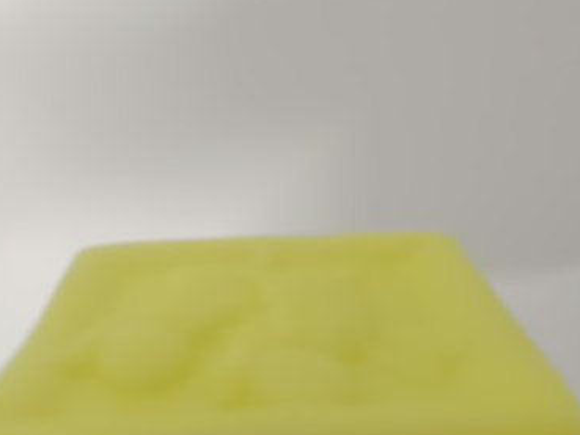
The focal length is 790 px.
1. From the camera, how far is the spot at pixel column 500, row 248? [centimetres]
18.7
2. Give me the range from the camera to the spot at pixel column 275, row 217. [centimetres]
18.5
3. what is distance between the spot at pixel column 495, row 102 and the spot at pixel column 535, row 93
[centimetres]
0.9
4. The spot at pixel column 466, row 131 and the spot at pixel column 513, row 278: distance? [centimetres]
3.8
5. Checking: how far is the spot at pixel column 495, row 102 from my camera right now? [centimetres]
17.8
6. Estimate how far the spot at pixel column 275, row 217 lies from the spot at pixel column 500, row 248 in the physical scene. [centimetres]
5.3
7. Camera distance of the spot at pixel column 535, row 93? [centimetres]
17.7
8. At what distance from the camera does the spot at pixel column 466, row 131 appear? [centimetres]
18.0
